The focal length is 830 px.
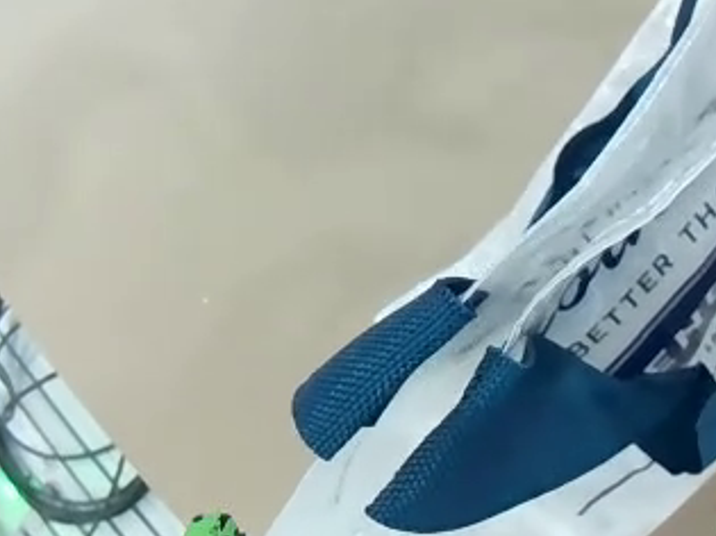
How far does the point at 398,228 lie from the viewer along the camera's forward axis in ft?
1.445

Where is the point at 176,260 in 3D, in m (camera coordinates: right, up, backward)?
(-0.110, 0.006, -0.493)

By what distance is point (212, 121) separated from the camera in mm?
497

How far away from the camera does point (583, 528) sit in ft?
1.240

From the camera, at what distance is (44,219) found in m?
0.546

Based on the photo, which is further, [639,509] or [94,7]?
[94,7]

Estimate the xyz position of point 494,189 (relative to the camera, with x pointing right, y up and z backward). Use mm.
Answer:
(70, 41, -422)

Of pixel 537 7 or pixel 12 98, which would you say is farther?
pixel 12 98

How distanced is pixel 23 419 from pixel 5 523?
0.100 meters

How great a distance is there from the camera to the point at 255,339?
464mm

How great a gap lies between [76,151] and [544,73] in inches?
12.37

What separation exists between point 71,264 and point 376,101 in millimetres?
230

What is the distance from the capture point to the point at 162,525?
23.77 inches

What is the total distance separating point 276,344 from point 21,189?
9.50 inches

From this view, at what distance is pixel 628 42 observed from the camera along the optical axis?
1.319ft

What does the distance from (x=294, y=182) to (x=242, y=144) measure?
4.5 centimetres

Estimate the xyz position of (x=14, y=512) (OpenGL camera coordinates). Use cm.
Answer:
(-30.5, -20.8, -66.6)

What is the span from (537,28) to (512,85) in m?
0.035

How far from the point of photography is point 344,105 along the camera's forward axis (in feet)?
1.522

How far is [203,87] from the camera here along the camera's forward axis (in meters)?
0.504
